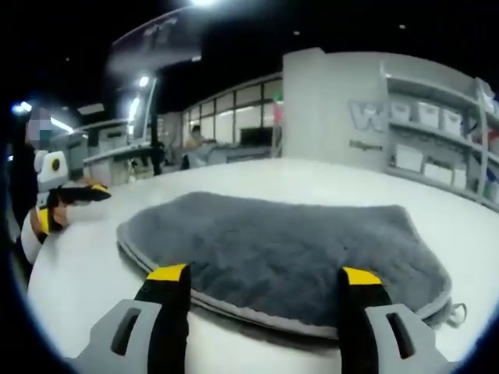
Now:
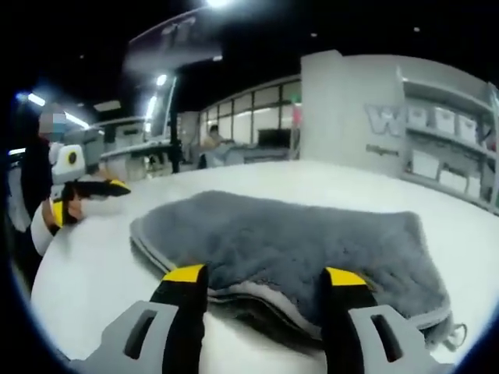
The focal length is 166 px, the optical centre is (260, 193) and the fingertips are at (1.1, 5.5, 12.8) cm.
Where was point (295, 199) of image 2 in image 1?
[281, 198]
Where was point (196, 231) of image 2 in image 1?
[182, 233]
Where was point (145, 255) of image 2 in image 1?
[132, 259]
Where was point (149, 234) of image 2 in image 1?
[134, 237]
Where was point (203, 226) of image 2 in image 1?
[189, 228]
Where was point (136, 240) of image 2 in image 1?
[123, 244]
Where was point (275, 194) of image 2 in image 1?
[259, 193]
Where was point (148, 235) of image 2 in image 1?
[134, 239]
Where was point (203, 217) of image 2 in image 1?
[189, 219]
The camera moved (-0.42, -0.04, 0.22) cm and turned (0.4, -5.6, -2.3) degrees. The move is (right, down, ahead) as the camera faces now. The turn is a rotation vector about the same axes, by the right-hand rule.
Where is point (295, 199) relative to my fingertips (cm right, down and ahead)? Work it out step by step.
In image 1: (281, 198)
Lens distortion: small
With the camera's turn undone = (281, 198) rotated by (-0.4, 5.6, 2.3) degrees = (298, 200)
Shift in x = 298 - 295 = 3 px, too small to triangulate
Depth ≈ 33.5 cm
Right of the camera ≈ 7.3 cm
Down from the camera ≈ 1.2 cm
From the fingertips = (right, down, depth) - fingertips = (7.3, 1.2, 33.5) - (1.1, 5.5, 12.8) = (6.2, -4.3, 20.7) cm
Between the fingers? no
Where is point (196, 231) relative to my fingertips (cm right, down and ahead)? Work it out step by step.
In image 1: (182, 233)
Lens distortion: small
With the camera's turn undone = (182, 233) rotated by (-0.4, 5.6, 2.3) degrees = (199, 230)
Shift in x = 199 - 196 = 3 px, too small to triangulate
Depth ≈ 13.8 cm
Right of the camera ≈ -5.7 cm
Down from the camera ≈ 3.3 cm
From the fingertips = (right, down, depth) - fingertips = (-5.7, 3.3, 13.8) - (1.1, 5.5, 12.8) = (-6.8, -2.2, 1.0) cm
Between the fingers? no
